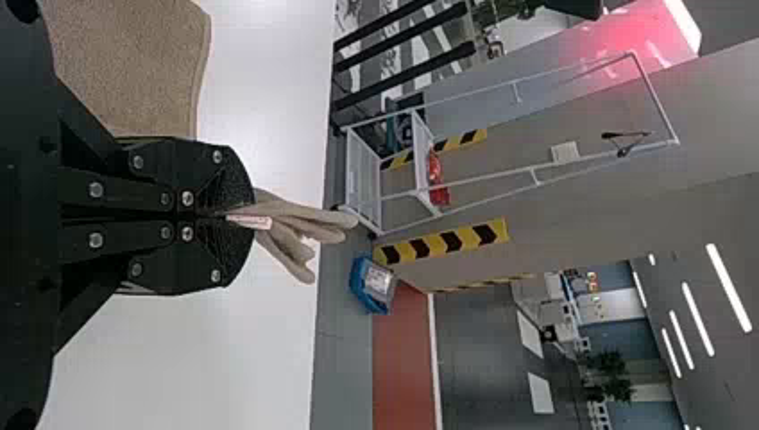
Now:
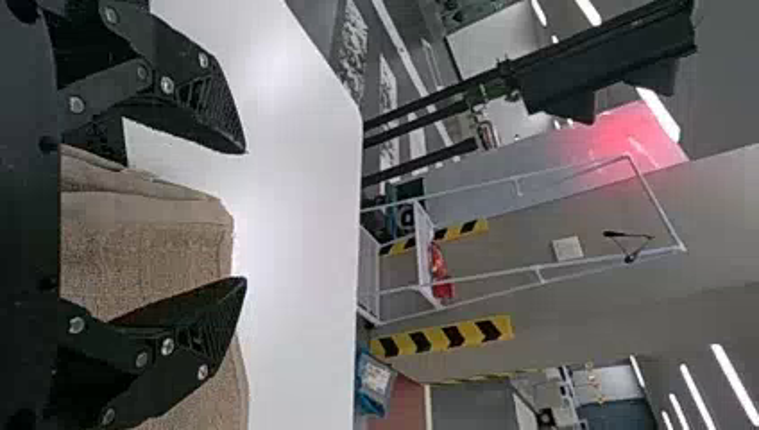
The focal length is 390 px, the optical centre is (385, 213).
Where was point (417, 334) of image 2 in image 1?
[417, 240]
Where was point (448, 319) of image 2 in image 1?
[446, 226]
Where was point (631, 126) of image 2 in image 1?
[642, 23]
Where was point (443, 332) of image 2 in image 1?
[441, 237]
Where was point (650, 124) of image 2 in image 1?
[663, 20]
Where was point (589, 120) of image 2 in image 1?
[593, 16]
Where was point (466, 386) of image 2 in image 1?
[469, 299]
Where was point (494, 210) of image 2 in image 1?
[494, 120]
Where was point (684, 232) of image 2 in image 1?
[682, 128]
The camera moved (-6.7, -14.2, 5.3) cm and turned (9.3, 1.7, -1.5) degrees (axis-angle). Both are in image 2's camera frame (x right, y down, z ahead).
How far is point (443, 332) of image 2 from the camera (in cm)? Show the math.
In image 1: (441, 237)
Lens distortion: small
With the camera's turn undone = (441, 237) rotated by (-9.3, -1.7, 1.5) degrees = (429, 303)
Parallax in y = 303 − 332 = -29 px
Pixels from centre = 303 − 213 = 90 px
Depth = (focal length × move down − pixels from centre × move ahead) / parallax = (390 × (-14.2) − 90 × 5.3) / (-29) = (-5538 − 477) / (-29) = -6015 / (-29) = 207.4 cm
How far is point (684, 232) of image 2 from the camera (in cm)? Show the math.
In image 1: (682, 128)
Lens distortion: small
With the camera's turn undone = (682, 128) rotated by (-9.3, -1.7, 1.5) degrees = (660, 201)
Parallax in y = 201 − 232 = -31 px
Pixels from centre = 201 − 213 = -12 px
Depth = (focal length × move down − pixels from centre × move ahead) / parallax = (390 × (-14.2) − (-12) × 5.3) / (-31) = (-5538 − (-63.6)) / (-31) = -5474.4 / (-31) = 176.6 cm
